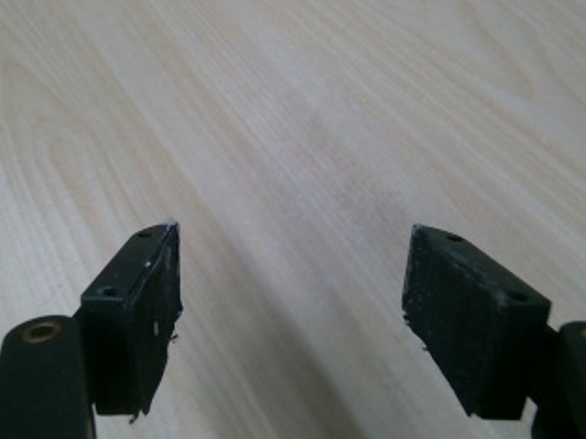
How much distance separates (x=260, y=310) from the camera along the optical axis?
13.8 centimetres

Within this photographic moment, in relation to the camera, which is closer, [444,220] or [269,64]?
[444,220]

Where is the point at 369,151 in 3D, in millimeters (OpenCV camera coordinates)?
(29, -26, 161)

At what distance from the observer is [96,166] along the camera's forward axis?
15.4 cm

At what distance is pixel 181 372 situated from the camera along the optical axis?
12.9 cm

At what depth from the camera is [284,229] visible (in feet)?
0.485

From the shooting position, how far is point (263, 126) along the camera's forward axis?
163mm

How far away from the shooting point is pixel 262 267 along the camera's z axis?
14.3cm

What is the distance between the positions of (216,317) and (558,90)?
0.161 metres

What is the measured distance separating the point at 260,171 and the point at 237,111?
29 millimetres

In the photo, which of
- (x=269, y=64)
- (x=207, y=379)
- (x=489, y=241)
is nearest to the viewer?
(x=207, y=379)

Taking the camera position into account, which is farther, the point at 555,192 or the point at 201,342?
the point at 555,192

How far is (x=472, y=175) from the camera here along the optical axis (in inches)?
6.29

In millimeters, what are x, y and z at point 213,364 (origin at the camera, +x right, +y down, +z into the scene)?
(-26, 47, 131)

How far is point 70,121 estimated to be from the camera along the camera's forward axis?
16.1cm

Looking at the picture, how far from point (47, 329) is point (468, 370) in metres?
0.074

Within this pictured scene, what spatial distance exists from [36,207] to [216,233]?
7.1 cm

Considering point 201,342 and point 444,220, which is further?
point 444,220

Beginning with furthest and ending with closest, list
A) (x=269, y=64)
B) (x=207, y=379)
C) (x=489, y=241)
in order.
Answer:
(x=269, y=64), (x=489, y=241), (x=207, y=379)

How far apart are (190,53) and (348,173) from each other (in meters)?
0.087

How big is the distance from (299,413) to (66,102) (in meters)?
0.152

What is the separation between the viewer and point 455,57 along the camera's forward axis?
17.8cm

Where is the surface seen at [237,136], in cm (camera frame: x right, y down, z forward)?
(-2.2, -3.3, 16.1)
